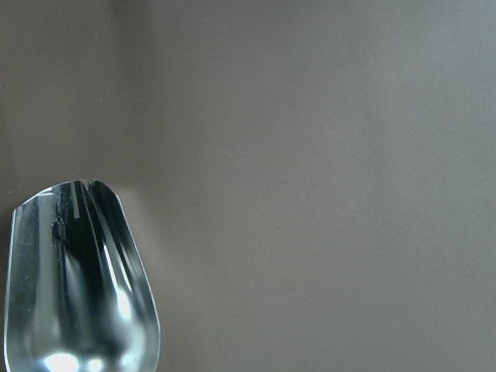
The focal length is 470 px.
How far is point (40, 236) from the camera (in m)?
0.30
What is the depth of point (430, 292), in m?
0.32
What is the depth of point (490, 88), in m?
0.31
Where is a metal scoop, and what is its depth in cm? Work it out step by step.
Location: (82, 324)
Endpoints: (6, 294), (151, 294)
Size in the image = 151 - 6 = 145 px
Physical size ≈ 9.4 cm
Depth = focal length × physical size / size in the image = 470 × 9.4 / 145 = 30.5 cm
